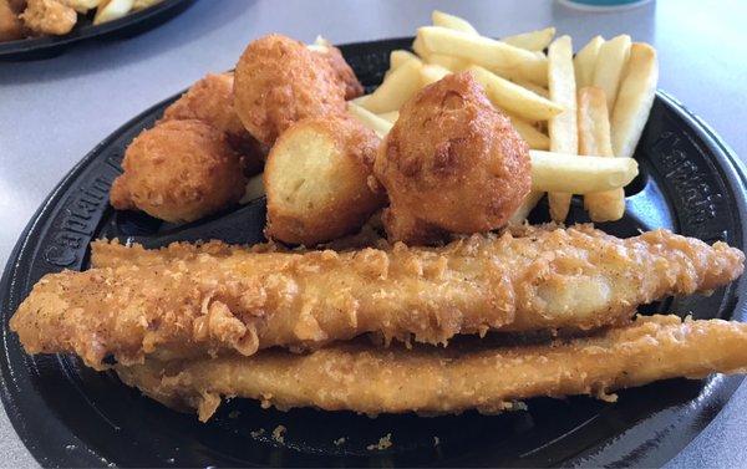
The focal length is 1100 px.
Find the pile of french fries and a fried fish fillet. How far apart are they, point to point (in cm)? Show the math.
Pile of french fries: at (540, 103), depth ≈ 37.2 cm
Fried fish fillet: at (359, 290), depth ≈ 29.8 cm
Offset across the image ≈ 8.5 cm
Depth offset = 37.2 − 29.8 = 7.4 cm
Total distance = √(offset across the image² + depth offset²) = √(8.5² + 7.4²) = 11.3 cm
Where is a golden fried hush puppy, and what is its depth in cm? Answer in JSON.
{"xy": [451, 164], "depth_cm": 30.5}
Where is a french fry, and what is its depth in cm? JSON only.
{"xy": [564, 118], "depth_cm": 37.5}
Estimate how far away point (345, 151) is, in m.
0.33
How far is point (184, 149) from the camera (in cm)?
37.0
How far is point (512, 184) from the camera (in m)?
0.31
